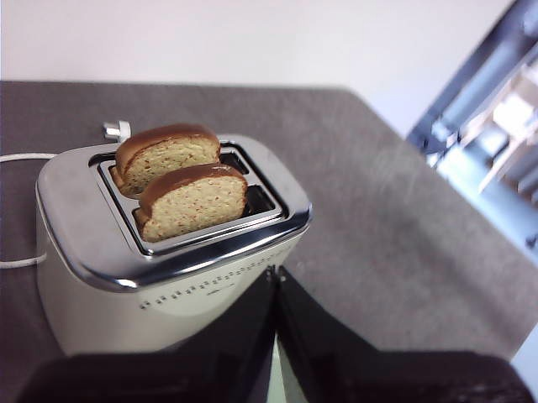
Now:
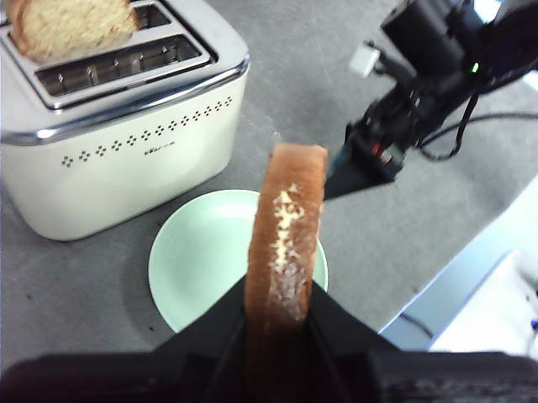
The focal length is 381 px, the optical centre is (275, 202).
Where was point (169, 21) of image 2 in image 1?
[247, 171]
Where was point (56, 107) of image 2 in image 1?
[149, 253]
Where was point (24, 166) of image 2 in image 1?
[101, 306]
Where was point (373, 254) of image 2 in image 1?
out of view
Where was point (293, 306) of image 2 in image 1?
moved
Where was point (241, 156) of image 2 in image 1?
hidden
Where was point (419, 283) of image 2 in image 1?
out of view
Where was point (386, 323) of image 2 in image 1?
out of view
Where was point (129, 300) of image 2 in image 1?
out of view
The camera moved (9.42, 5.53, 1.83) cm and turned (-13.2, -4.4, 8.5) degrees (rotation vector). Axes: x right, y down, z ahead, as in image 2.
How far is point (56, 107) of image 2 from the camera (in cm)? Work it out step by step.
Match in image 1: (149, 253)
Lens distortion: small
Corrected for the turn = (149, 253) rotated by (13.2, 4.4, -8.5) degrees = (184, 180)
Disparity in x = 184 - 56 = 128 px
Pixels from centre = 184 - 275 = -91 px
Depth = (focal length * move right - pixels from centre * move ahead) / disparity = (381 * 9.42 - (-91) * 1.83) / 128 = (3589.02 - (-166.53)) / 128 = 3755.55 / 128 = 29.3 cm
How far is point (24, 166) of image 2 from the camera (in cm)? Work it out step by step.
Match in image 1: (101, 306)
Lens distortion: small
Corrected for the turn = (101, 306) rotated by (13.2, 4.4, -8.5) degrees = (151, 235)
Disparity in x = 151 - 24 = 127 px
Pixels from centre = 151 - 275 = -124 px
Depth = (focal length * move right - pixels from centre * move ahead) / disparity = (381 * 9.42 - (-124) * 1.83) / 127 = (3589.02 - (-226.92)) / 127 = 3815.94 / 127 = 30.0 cm
